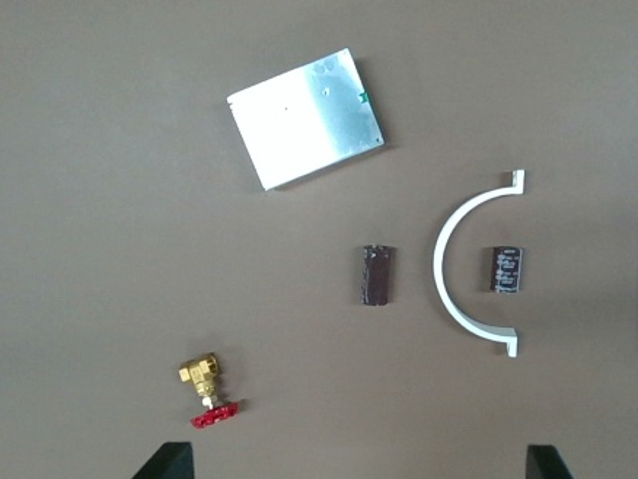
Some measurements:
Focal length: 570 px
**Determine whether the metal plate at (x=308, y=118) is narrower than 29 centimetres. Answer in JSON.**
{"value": true}

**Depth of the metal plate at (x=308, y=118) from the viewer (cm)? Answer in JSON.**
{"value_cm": 56.0}

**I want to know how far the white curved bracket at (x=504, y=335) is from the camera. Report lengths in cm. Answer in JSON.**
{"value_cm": 60.8}

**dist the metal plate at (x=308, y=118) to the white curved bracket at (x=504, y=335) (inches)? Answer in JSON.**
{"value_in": 12.0}

